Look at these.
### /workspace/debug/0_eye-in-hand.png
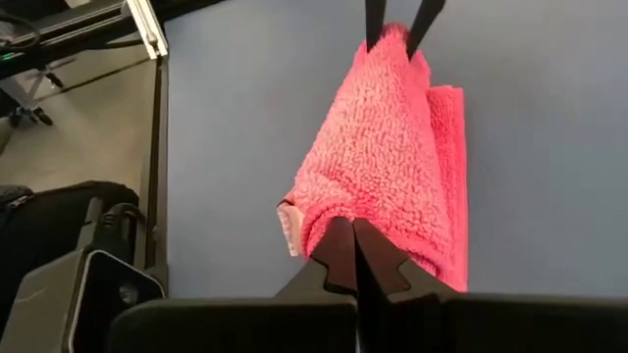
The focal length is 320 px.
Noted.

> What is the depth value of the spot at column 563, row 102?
Somewhere near 23.4 cm.
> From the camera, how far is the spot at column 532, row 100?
Depth: 24.4 cm.
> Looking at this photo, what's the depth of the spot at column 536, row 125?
Roughly 22.7 cm.
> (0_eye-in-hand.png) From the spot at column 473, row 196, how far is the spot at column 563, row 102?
Straight line: 11.3 cm.
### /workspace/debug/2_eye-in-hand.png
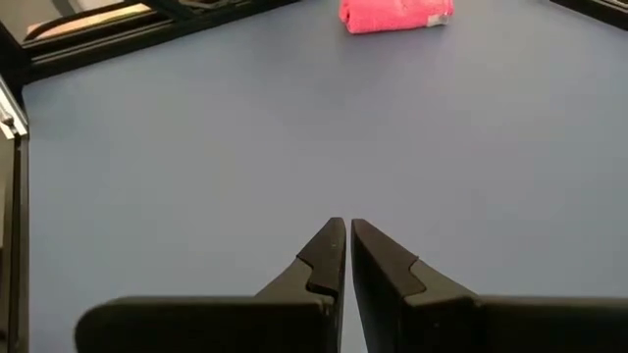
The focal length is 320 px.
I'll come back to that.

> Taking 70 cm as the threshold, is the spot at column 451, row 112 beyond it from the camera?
No
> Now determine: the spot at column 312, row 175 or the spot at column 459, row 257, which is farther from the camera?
The spot at column 312, row 175 is the more distant one.
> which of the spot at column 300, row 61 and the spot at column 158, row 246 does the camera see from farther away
It would be the spot at column 300, row 61.
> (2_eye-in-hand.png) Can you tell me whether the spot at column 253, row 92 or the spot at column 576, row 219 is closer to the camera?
The spot at column 576, row 219 is nearer.
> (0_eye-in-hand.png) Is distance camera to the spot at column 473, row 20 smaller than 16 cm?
No
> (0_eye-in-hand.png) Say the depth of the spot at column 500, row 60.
Maybe 28.4 cm.
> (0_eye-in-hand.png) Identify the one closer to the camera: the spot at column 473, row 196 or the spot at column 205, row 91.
Closer: the spot at column 473, row 196
